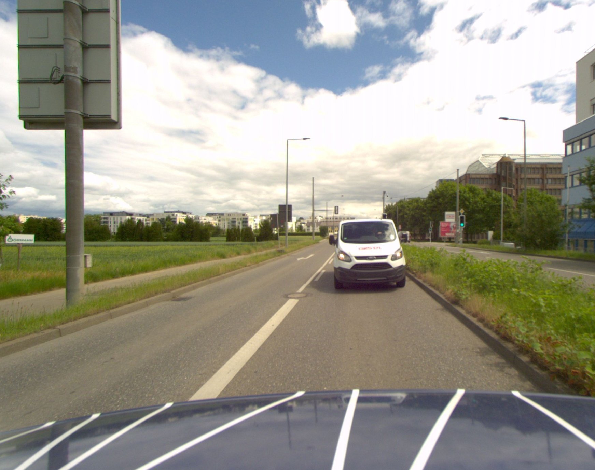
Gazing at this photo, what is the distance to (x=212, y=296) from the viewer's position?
9.40 meters

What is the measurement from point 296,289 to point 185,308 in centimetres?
302

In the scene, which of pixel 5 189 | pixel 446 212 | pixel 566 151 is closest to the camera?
pixel 5 189

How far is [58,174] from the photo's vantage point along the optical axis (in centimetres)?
767

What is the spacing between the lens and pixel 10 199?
16.7 metres

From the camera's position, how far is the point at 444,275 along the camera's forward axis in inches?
322

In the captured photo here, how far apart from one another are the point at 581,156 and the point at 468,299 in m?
36.1

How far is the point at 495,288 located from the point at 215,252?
28.5 metres

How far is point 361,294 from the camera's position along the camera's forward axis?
8.26m

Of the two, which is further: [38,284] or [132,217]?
[132,217]

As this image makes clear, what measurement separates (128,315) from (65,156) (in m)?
3.66

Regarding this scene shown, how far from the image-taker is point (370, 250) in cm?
799

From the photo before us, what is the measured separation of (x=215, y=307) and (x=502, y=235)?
4259 centimetres

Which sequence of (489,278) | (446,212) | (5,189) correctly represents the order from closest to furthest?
(489,278) → (5,189) → (446,212)

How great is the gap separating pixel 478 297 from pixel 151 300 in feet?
24.6

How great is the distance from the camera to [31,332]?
20.0 ft

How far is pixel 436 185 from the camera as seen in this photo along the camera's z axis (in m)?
68.2

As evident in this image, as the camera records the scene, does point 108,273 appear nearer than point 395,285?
No

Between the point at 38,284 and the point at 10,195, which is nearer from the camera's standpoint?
the point at 38,284

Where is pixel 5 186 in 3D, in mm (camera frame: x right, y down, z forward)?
(-12300, -2112, 16231)

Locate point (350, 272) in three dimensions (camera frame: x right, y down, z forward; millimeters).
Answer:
(1380, 945, 7655)

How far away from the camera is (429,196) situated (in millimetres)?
71813

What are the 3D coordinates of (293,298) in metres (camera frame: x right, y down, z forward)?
(-0.01, 1.65, 8.26)
